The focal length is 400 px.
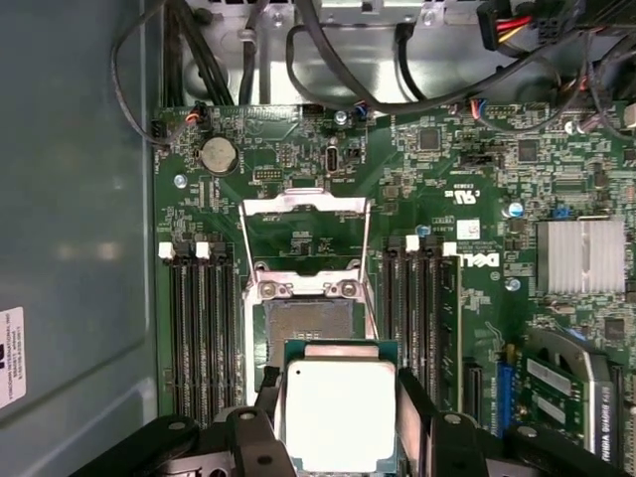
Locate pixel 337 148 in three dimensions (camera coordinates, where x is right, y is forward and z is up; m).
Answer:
(0.012, 0.219, 0.054)

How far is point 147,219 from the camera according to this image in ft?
0.74

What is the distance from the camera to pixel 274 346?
0.759 ft

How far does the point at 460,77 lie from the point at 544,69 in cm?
4.6

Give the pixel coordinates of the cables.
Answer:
(328, 61)

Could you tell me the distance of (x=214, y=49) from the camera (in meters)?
0.25

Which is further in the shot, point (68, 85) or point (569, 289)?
point (569, 289)

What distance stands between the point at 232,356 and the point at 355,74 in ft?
0.61

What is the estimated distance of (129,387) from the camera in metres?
0.20

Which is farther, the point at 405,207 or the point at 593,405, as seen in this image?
the point at 405,207

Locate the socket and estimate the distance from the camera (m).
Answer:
[309, 328], 0.230 m

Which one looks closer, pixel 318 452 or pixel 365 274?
pixel 318 452

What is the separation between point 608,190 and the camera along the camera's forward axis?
0.23 meters

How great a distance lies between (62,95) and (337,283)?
15.6 cm

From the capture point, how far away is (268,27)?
24.2 cm

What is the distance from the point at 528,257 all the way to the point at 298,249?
0.447 feet

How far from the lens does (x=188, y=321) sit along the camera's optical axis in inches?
9.08

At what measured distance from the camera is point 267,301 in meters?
0.23

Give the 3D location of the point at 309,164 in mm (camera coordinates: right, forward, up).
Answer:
(-4, 231, 48)

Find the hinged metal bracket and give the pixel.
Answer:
(305, 202)
